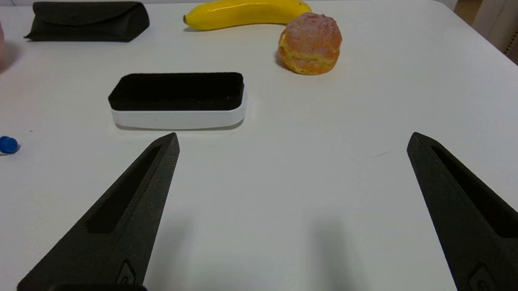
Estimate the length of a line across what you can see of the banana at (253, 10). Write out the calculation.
Physical span: about 18.8 cm
Edges: (184, 16), (309, 6)
Span in pixels = sqrt((309 - 184)^2 + (16 - 6)^2) = 125 px
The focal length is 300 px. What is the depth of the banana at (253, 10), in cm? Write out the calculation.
Depth = focal length * physical span / span in pixels = 300 * 18.8 / 125 = 45.1 cm
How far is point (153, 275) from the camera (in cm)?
18.8
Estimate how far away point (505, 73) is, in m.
0.355
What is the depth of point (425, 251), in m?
0.194
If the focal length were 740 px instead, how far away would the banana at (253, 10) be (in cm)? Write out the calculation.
Depth = focal length * physical span / span in pixels = 740 * 18.8 / 125 = 111.3 cm
